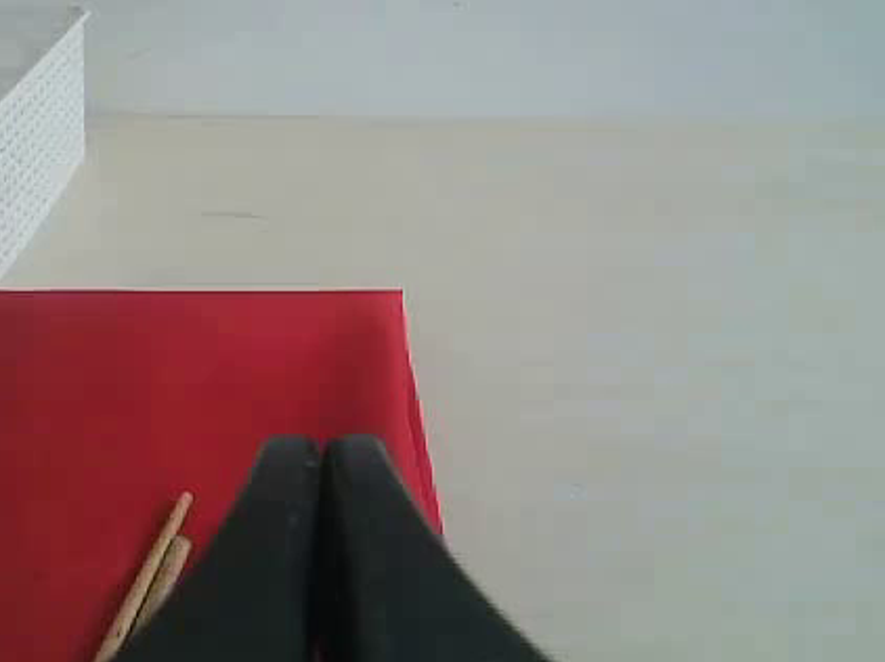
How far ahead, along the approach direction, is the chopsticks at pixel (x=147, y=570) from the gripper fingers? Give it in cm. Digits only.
18.7

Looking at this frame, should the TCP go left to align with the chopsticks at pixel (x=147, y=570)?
yes

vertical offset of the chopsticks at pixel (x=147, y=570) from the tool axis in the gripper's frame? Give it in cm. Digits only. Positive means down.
15.8

